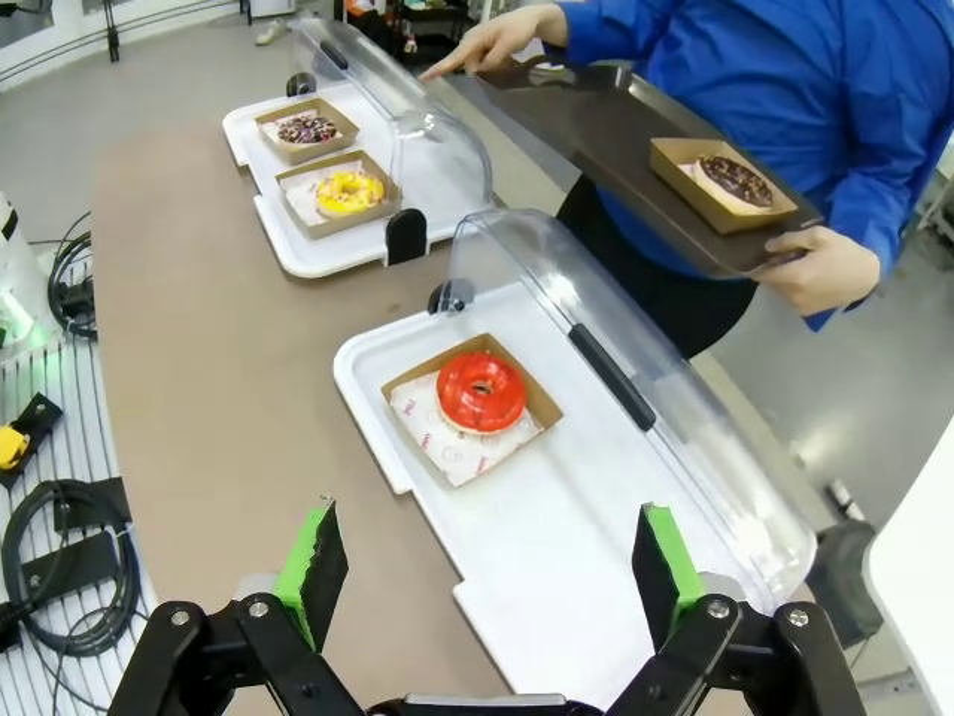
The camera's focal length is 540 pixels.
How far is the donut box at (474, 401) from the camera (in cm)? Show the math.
True span ≈ 13.4 cm
Edges: (416, 443), (522, 368)
Apparent span = √((522 - 416)² + (443 - 368)²) = 130 px
Distance from the camera = focal length · true span / apparent span = 540 · 13.4 / 130 = 55.7 cm
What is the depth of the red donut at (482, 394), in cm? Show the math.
True span ≈ 8.8 cm
Edges: (438, 393), (525, 393)
Apparent span = 525 - 438 = 87 px
Distance from the camera = focal length · true span / apparent span = 540 · 8.8 / 87 = 54.6 cm
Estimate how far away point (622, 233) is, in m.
0.817
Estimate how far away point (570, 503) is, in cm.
52.0
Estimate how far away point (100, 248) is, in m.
0.623
